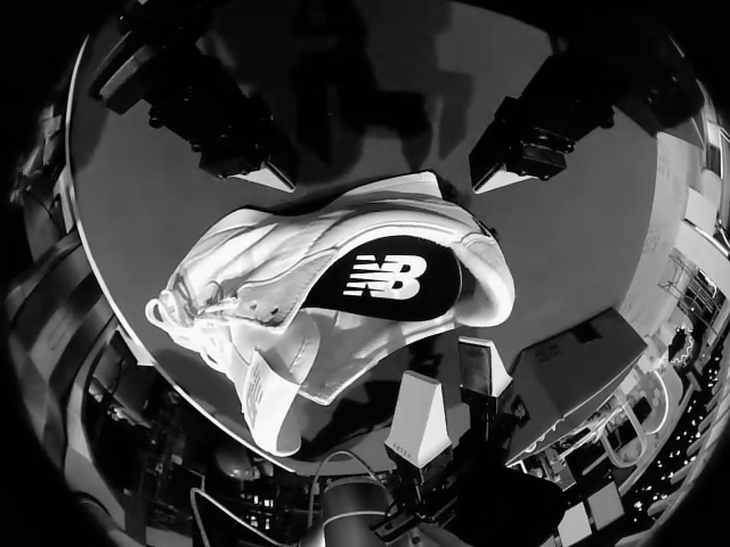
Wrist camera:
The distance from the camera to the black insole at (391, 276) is 146 mm.
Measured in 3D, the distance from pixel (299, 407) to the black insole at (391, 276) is 317 mm.
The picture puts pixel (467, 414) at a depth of 435 mm.
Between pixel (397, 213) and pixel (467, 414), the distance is 498 mm.
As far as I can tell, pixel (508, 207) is 202 mm from the camera.
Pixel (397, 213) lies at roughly 116 mm from the camera.
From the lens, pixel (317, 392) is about 121 mm away.
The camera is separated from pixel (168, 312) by 129 mm.
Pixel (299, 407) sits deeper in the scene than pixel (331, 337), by 183 mm.
